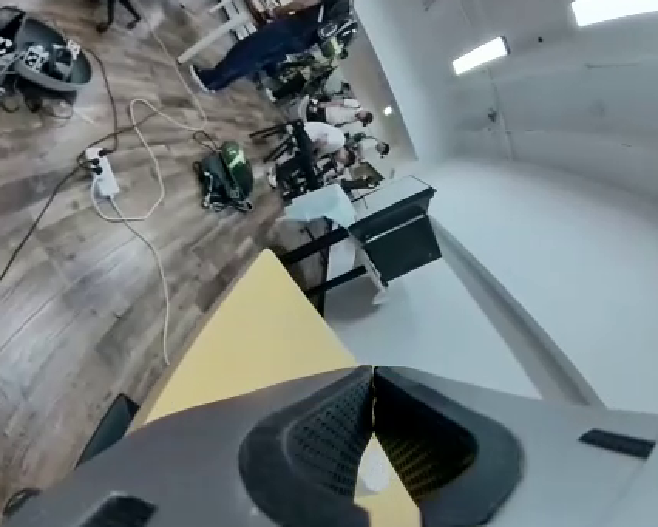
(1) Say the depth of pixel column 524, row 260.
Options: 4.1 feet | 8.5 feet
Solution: 4.1 feet
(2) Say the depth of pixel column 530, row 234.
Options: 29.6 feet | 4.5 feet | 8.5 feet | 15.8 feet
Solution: 4.5 feet
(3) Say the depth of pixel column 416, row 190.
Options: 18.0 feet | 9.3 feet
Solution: 9.3 feet
